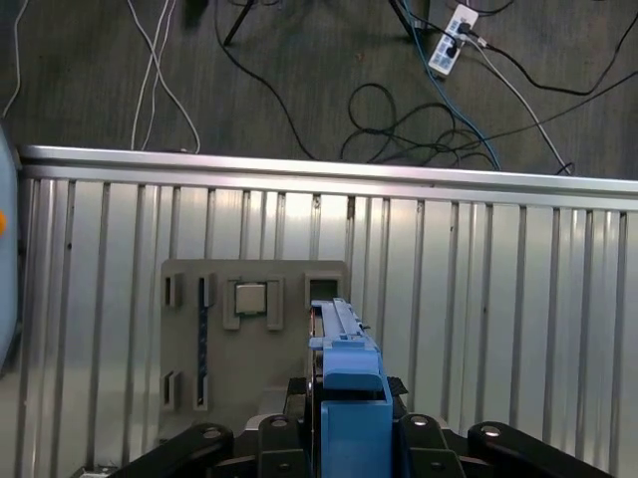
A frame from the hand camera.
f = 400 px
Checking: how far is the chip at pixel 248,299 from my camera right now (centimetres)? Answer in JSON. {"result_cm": 43.1}
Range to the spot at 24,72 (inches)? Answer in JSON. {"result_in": 51.3}
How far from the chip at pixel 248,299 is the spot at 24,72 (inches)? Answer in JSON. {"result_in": 55.3}
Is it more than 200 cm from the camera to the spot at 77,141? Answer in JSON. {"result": false}
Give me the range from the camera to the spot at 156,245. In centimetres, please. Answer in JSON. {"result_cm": 45.0}
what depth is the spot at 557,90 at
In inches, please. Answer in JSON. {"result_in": 52.2}
